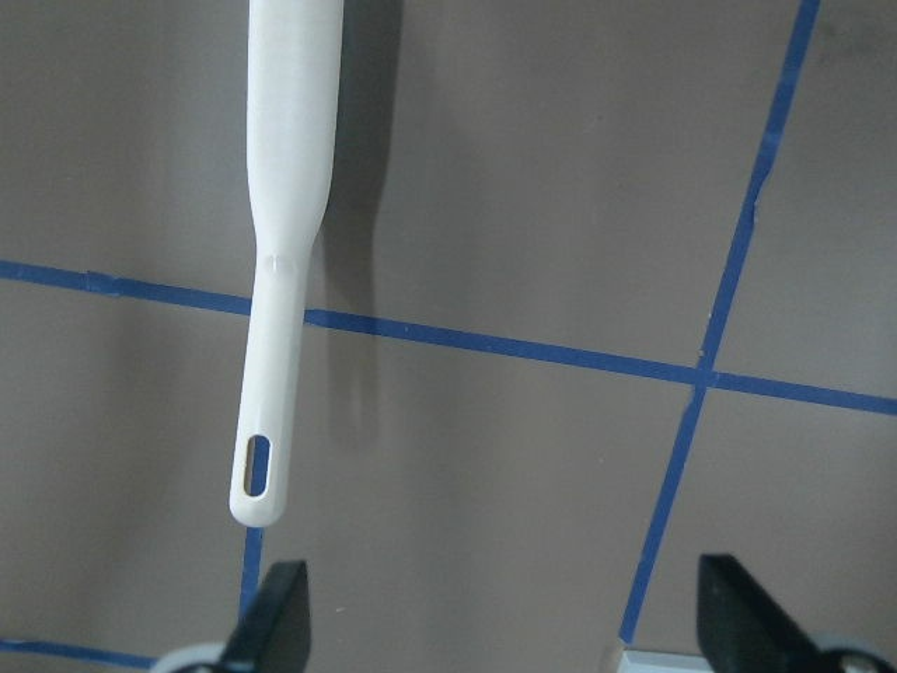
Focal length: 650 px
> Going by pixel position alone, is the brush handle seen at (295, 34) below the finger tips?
No.
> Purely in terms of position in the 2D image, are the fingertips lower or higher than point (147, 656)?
Higher.
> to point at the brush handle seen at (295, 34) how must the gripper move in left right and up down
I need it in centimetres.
7.8 cm to the left; 17.2 cm up.
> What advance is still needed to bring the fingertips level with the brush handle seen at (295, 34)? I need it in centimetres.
About 12.7 cm.
